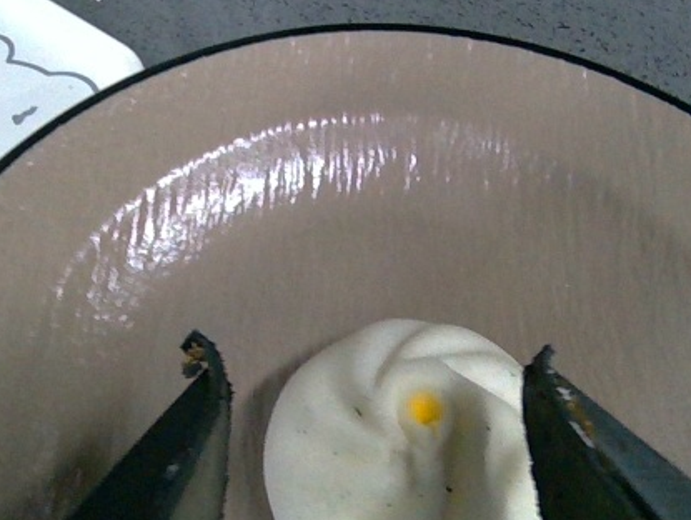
Prompt: The black-rimmed plate located at (443, 205) or the white pleated bun located at (410, 477), farther from camera?
1) the black-rimmed plate
2) the white pleated bun
Response: 1)

Prompt: Give the depth of the spot at (70, 417) relative to the camera.
1) 4.6 cm
2) 14.5 cm
3) 9.9 cm
4) 6.7 cm
Response: 2)

Prompt: Let me check the distance from the spot at (616, 357) to the spot at (92, 462).
1) 12.2 cm
2) 5.7 cm
Response: 1)

